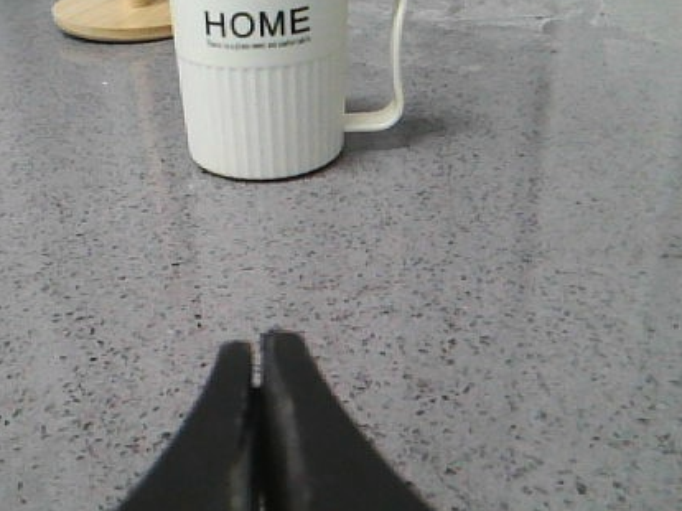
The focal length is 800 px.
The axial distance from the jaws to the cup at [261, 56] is 22.6 cm.
